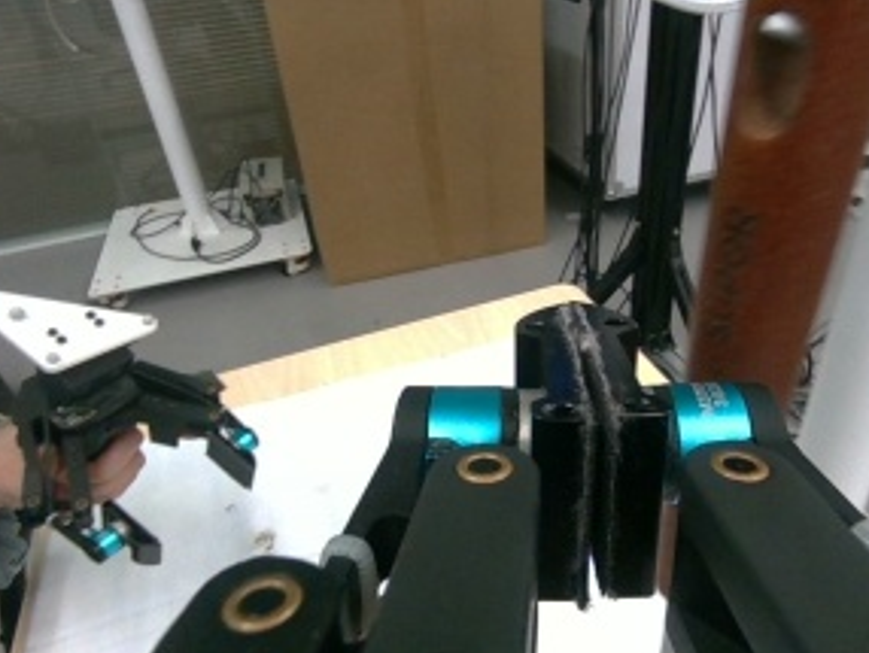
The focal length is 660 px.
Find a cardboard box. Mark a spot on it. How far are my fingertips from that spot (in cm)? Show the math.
Where the fingertips would meet: pixel (554, 374), depth ~ 11.2 cm
Cardboard box: pixel (408, 110), depth ~ 186.0 cm
Ahead = object depth - fingertip depth = 186.0 - 11.2 = 174.8 cm
Right of the fingertips ~ -27.2 cm
Down from the fingertips ~ -64.0 cm
Distance = sqrt(ahead**2 + right**2 + down**2) = sqrt(174.8**2 + (-27.2)**2 + (-64.0)**2) = 188.1 cm
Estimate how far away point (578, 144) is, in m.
2.334
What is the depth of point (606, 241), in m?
2.184
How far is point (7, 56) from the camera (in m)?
2.106
